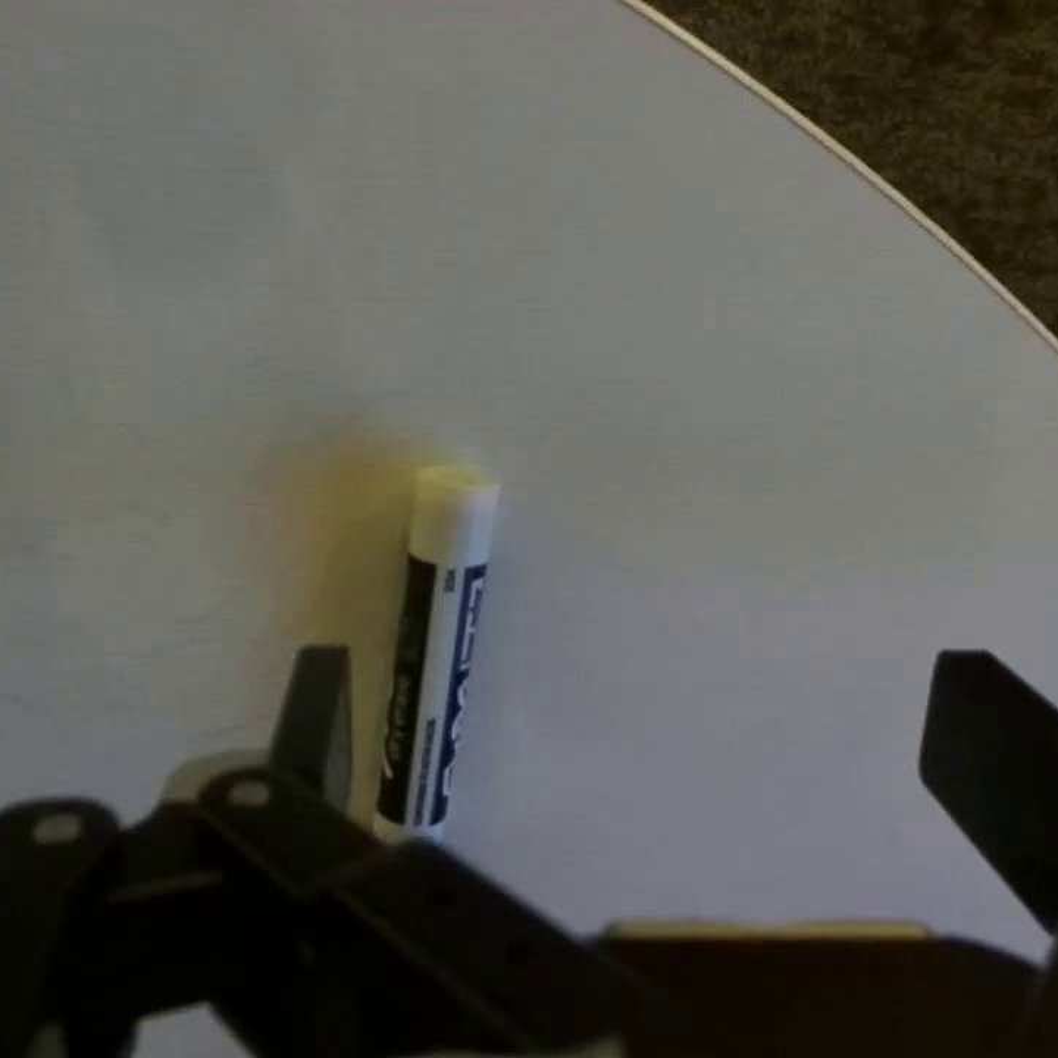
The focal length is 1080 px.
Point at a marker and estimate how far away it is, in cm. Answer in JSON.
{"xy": [456, 494], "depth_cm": 24.1}
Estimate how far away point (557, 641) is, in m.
0.26
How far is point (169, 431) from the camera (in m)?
0.24
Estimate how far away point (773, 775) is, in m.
0.28
